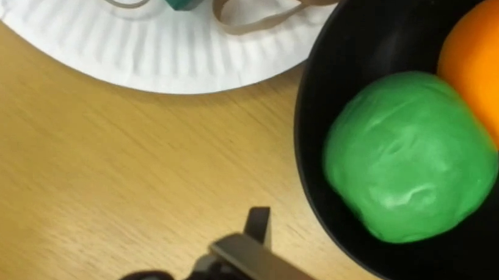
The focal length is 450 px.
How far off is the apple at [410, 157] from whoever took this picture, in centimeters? 18.6 centimeters or so.
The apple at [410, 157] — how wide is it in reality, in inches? 2.6 inches or so.
